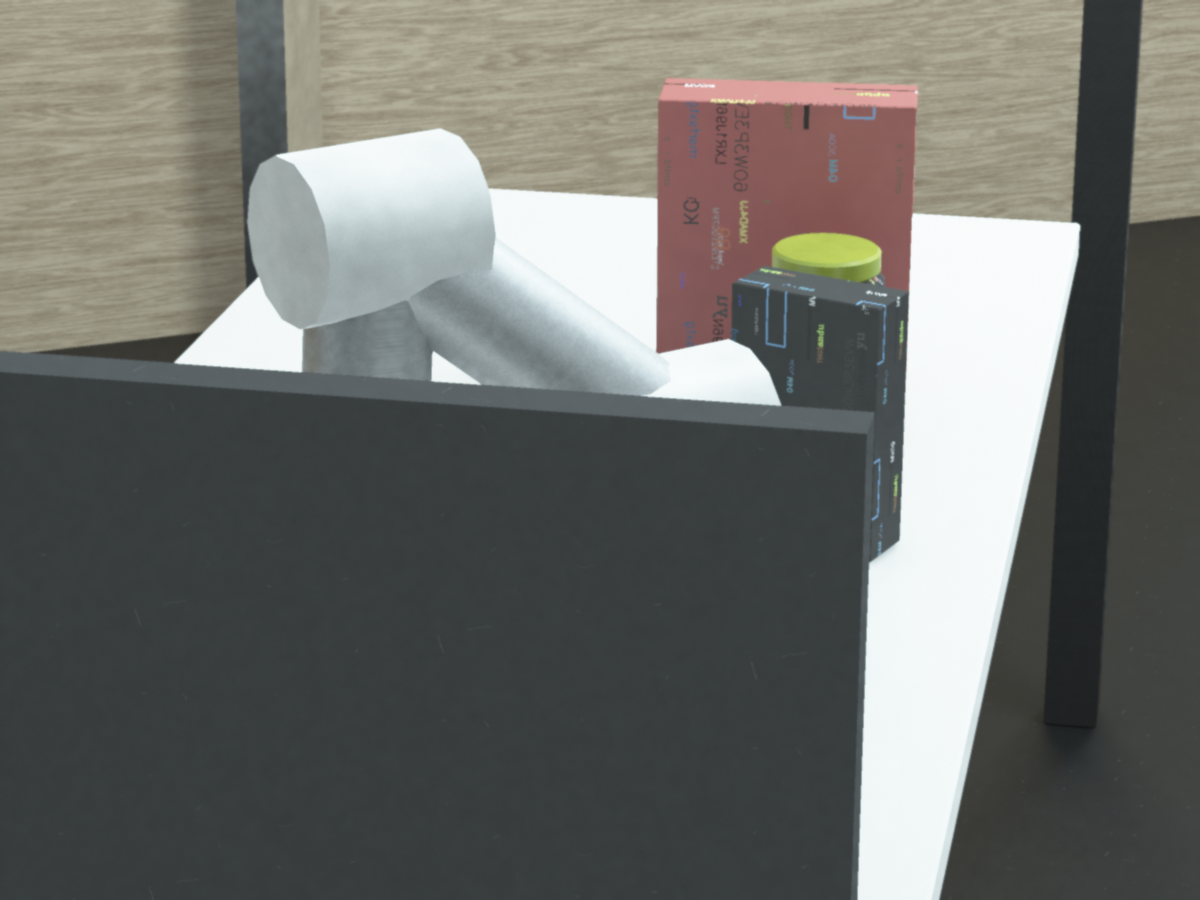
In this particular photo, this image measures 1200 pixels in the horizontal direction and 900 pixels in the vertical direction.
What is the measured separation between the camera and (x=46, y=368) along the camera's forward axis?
1065mm

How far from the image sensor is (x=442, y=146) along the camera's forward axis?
147.3 centimetres

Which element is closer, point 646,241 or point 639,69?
point 646,241

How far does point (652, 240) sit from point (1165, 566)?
1451 mm

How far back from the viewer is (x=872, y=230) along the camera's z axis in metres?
2.168

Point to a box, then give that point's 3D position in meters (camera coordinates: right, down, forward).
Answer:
[772,186], at (0.114, -0.174, 2.164)

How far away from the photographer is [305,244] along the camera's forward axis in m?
1.444

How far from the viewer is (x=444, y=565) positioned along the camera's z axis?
1.054 m

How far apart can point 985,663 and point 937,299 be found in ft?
2.043

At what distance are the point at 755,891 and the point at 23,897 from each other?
0.839 ft

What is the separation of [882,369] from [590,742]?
85.1 cm

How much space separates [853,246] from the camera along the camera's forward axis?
2.079 m

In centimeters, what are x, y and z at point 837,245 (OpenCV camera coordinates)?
(15.0, -13.0, 208.1)

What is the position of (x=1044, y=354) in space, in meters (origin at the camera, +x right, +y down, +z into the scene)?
(0.309, -0.066, 2.285)

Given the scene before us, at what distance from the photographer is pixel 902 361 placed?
1911 millimetres

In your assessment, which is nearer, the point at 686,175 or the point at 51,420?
the point at 51,420

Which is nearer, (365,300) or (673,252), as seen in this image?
(365,300)

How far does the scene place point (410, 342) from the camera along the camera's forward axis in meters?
1.481
